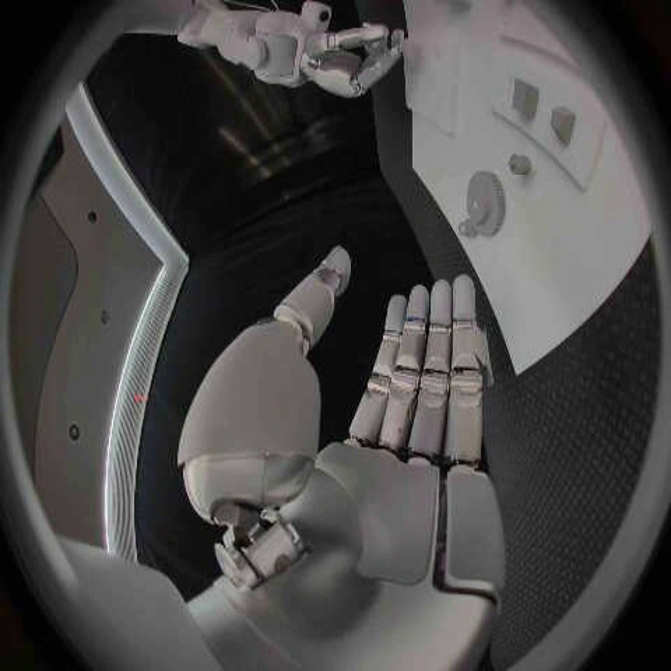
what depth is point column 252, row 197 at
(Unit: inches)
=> 47.8 in.
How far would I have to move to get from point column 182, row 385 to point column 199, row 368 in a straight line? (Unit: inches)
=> About 8.4 in, straight-line.
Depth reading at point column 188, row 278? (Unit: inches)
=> The camera is 57.8 in from point column 188, row 278.
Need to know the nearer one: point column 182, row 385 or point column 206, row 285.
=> Going with point column 182, row 385.
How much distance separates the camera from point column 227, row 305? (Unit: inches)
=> 47.1 in, roughly.
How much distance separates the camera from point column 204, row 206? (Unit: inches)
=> Roughly 44.2 in from the viewpoint.
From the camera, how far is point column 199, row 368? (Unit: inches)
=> Looks like 42.9 in.
